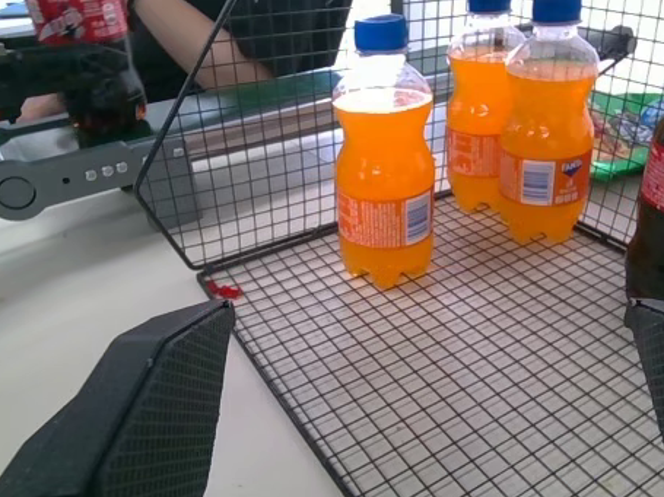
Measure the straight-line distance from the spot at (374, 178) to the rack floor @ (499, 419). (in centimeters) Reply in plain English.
The distance separating the spot at (374, 178) and the rack floor @ (499, 419) is roughly 14.9 centimetres.
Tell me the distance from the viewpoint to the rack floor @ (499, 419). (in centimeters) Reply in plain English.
From where the picture was taken, the rack floor @ (499, 419) is about 27.5 centimetres away.
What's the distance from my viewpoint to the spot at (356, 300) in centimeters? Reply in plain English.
The spot at (356, 300) appears at a camera distance of 37.0 centimetres.
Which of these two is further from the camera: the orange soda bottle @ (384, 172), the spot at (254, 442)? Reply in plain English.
When the orange soda bottle @ (384, 172) and the spot at (254, 442) are compared by camera distance, the farther is the orange soda bottle @ (384, 172).
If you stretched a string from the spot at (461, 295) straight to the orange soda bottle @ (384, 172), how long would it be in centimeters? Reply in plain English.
distance from the spot at (461, 295) to the orange soda bottle @ (384, 172) is roughly 9.7 centimetres
